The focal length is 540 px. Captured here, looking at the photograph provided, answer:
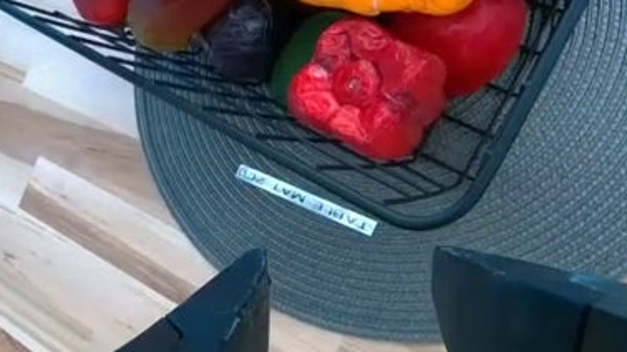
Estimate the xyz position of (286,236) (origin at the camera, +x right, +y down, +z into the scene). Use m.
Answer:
(-0.017, 0.037, 0.331)

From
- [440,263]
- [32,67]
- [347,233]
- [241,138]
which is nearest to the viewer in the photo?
[440,263]

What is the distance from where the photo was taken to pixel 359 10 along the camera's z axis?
0.822ft

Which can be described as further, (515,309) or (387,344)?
(387,344)

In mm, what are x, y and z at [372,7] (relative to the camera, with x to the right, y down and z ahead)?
(27, -77, 245)

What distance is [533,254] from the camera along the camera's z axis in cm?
28.1

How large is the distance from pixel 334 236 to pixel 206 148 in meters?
0.109

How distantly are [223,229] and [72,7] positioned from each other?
9.22 inches

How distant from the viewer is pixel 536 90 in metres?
0.169

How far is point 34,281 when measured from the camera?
40.1 centimetres

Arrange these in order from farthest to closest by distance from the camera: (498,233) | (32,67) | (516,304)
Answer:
(32,67) > (498,233) > (516,304)

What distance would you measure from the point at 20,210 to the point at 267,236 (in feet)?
0.716

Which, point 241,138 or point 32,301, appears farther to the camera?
point 32,301

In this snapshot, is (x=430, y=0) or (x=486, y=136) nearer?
(x=430, y=0)

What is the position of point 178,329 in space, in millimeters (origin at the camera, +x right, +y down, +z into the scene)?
(-18, 20, 69)

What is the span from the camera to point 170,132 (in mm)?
375

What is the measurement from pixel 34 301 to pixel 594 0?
1.381 feet

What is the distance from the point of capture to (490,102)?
0.299 metres

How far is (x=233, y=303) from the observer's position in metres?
0.077

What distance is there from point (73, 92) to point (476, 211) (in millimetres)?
313

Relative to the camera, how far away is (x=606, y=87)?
279 millimetres

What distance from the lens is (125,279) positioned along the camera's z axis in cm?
37.1

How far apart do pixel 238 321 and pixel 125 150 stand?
1.119 feet
